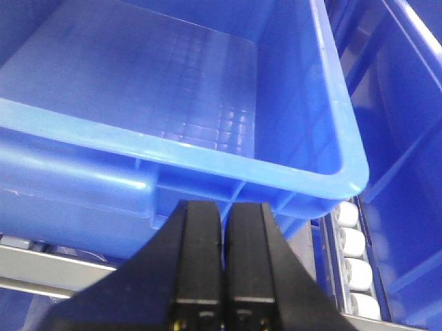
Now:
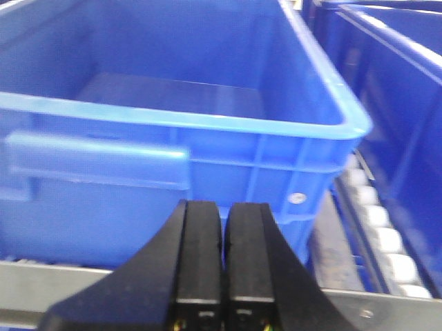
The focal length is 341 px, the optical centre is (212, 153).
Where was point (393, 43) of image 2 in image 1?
[415, 34]
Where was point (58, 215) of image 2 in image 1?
[2, 208]
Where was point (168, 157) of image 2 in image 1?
[129, 187]
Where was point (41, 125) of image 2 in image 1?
out of view
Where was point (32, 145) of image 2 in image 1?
out of view
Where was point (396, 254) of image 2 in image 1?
[358, 259]
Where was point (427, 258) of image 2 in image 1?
[386, 272]
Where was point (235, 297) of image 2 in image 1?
moved
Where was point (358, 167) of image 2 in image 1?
hidden
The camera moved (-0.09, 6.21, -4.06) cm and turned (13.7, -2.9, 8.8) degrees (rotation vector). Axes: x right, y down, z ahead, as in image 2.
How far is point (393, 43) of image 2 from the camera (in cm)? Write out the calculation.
Match in image 1: (415, 34)
Lens distortion: small
With the camera's turn undone = (415, 34) rotated by (-13.7, 2.9, -8.8) degrees = (411, 88)
Parallax in y = 88 - 43 = 45 px
Pixels from centre = 88 - 153 = -65 px
Depth = (focal length * move down - pixels from centre * move ahead) / parallax = (341 * 6.21 - (-65) * (-4.06)) / 45 = (2117.61 - 263.9) / 45 = 1853.71 / 45 = 41.2 cm
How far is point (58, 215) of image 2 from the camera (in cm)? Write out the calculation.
Match in image 1: (2, 208)
Lens distortion: small
With the camera's turn undone = (2, 208) rotated by (-13.7, 2.9, -8.8) degrees = (27, 326)
Parallax in y = 326 - 215 = 111 px
Pixels from centre = 326 - 153 = 173 px
Depth = (focal length * move down - pixels from centre * move ahead) / parallax = (341 * 6.21 - 173 * (-4.06)) / 111 = (2117.61 - (-702.38)) / 111 = 2819.99 / 111 = 25.4 cm
